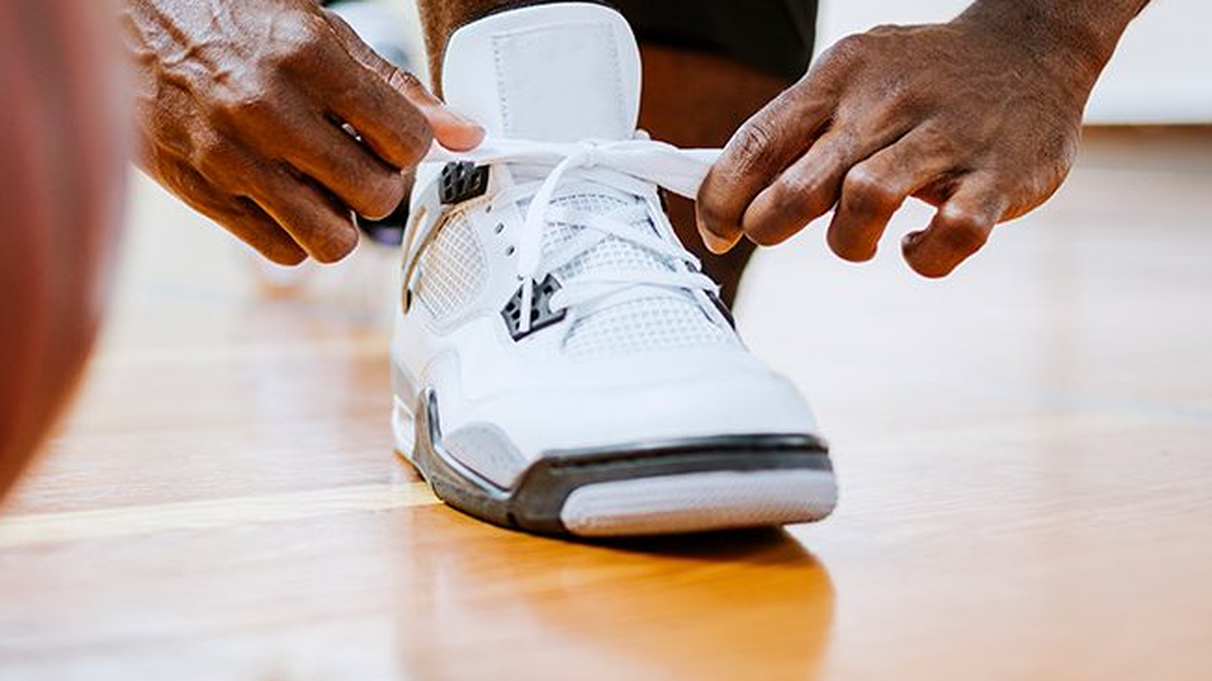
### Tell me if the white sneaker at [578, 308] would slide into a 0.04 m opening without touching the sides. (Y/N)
N

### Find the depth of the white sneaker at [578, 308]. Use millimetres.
I'd say 834 mm.

